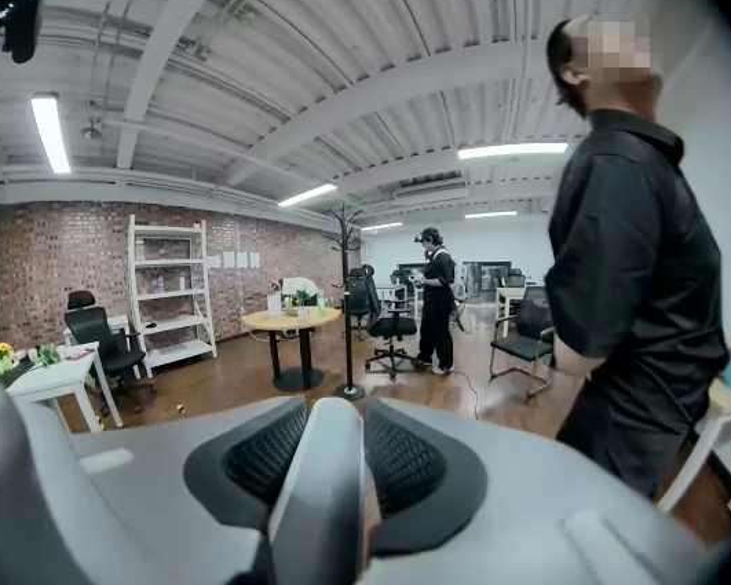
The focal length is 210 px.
At what distance from the camera does the spot at column 295, row 273 appear (centimetres)?
474 centimeters.
From where the camera sits, does the spot at column 467, row 141 lie nearer than the spot at column 368, row 169? Reply YES or NO.
YES.
How far away does the spot at column 152, row 307 sit from the point where this was shot (centimetres)?
209 centimeters.
From where this photo was taken, how far away is the spot at column 157, row 342 (centimetres)?
214 centimeters.
Between the spot at column 171, row 156 and the spot at column 406, row 190, what's closest to the camera?
The spot at column 171, row 156.
